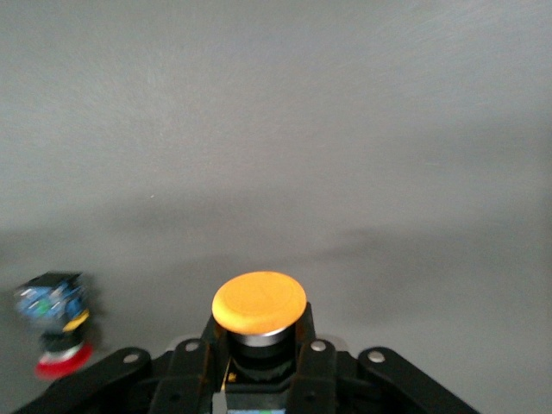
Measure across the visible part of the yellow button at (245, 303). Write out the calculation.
Actual size ~ 3.8 cm
Edge pixels: (212, 307), (305, 298)
Apparent size = sqrt((305 - 212)**2 + (307 - 298)**2) = 93 px
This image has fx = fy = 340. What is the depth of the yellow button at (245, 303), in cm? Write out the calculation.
Depth = focal length * actual size / apparent size = 340 * 3.8 / 93 = 13.9 cm
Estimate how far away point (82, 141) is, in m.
0.25
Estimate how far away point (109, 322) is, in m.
0.29
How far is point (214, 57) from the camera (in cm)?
22.2
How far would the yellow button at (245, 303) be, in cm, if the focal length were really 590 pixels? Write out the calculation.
Depth = focal length * actual size / apparent size = 590 * 3.8 / 93 = 24.1 cm
